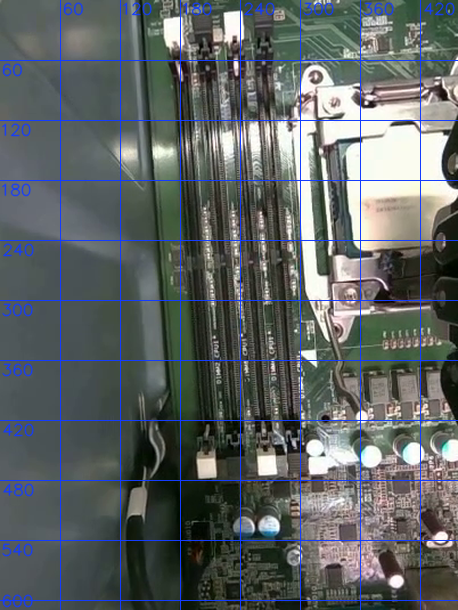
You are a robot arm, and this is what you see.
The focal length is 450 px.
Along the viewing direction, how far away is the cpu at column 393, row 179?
0.159 m, roughly.

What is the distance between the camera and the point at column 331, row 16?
Close to 0.169 m.

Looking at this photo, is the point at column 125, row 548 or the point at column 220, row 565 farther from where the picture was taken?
the point at column 220, row 565

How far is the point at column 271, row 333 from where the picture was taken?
Estimated at 0.168 m.

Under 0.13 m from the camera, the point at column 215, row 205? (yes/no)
No

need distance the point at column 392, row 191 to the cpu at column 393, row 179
It comes to 0.004 m.

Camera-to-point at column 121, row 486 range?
About 0.120 m.

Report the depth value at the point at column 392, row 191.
It's roughly 0.159 m from the lens.

